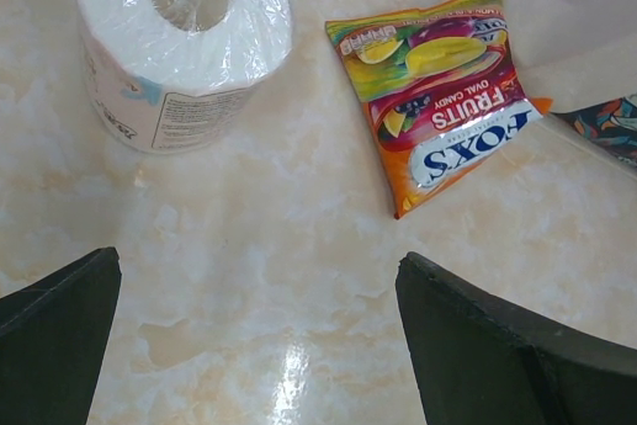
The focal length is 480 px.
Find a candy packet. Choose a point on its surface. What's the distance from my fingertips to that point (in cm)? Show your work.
Where the fingertips would meet: pixel (254, 265), depth ≈ 14.9 cm
Candy packet: pixel (433, 75), depth ≈ 33.2 cm
Ahead = object depth − fingertip depth = 33.2 − 14.9 = 18.3 cm
Right of the fingertips ≈ 12.5 cm
Down from the fingertips ≈ -10.7 cm
Straight-line distance = √(ahead² + right² + down²) = √(18.3² + 12.5² + (-10.7)²) = 24.6 cm
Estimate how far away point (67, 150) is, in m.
0.304
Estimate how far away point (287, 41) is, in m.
0.233
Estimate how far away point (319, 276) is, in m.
0.339
